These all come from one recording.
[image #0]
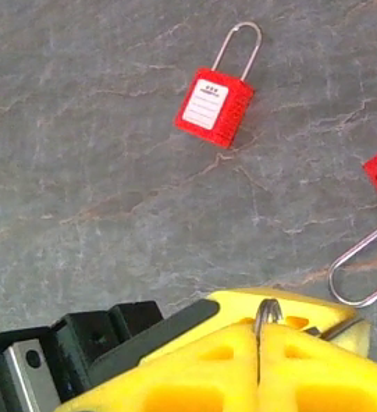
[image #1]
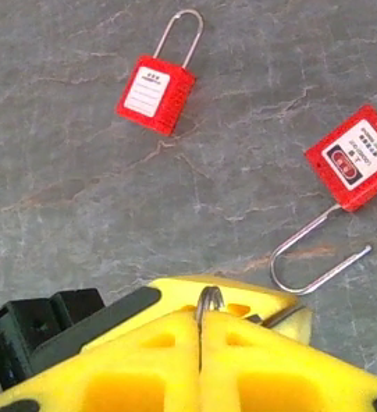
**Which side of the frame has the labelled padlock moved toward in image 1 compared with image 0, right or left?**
Left

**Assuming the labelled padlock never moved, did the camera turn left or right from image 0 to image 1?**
Right

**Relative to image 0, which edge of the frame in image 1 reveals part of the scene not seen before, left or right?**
Right

